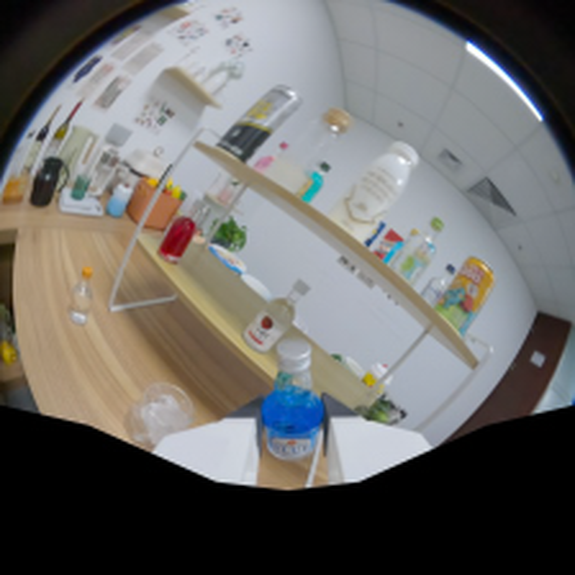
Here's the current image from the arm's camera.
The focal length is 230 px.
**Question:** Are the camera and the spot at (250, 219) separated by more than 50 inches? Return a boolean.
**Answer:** true

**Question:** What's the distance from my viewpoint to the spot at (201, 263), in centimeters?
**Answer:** Roughly 37.6 centimeters.

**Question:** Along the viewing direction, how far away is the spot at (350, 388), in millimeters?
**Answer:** I'd estimate 340 millimeters.

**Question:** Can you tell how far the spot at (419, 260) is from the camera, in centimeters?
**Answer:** The spot at (419, 260) sits about 21.7 centimeters away.

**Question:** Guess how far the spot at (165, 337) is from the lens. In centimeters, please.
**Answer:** Looks like 38.2 centimeters.

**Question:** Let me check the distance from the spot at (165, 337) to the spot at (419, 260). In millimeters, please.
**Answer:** Looks like 435 millimeters.

